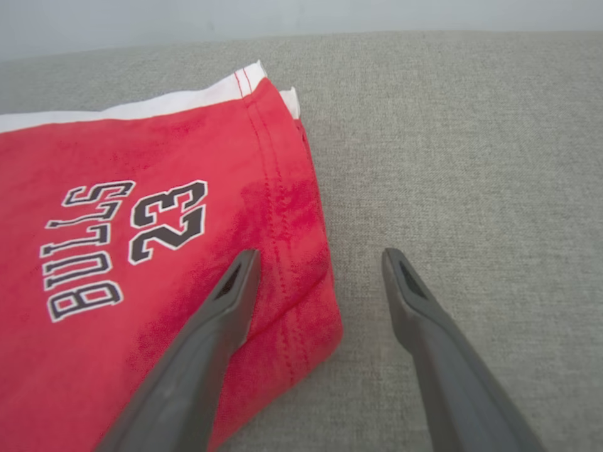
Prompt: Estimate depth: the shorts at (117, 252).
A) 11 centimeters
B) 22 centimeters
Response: A)

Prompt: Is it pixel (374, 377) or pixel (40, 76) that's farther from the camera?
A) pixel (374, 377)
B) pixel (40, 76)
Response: B)

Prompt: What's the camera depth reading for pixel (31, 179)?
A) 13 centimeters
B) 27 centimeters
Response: A)

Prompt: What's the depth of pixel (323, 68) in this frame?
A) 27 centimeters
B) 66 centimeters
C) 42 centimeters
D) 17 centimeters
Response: D)

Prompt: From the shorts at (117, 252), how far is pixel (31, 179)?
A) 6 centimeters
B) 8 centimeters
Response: A)

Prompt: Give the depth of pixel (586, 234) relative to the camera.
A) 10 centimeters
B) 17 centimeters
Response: A)

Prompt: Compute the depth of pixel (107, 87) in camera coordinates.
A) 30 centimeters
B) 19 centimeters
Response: B)

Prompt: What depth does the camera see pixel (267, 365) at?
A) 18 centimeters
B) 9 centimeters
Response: B)

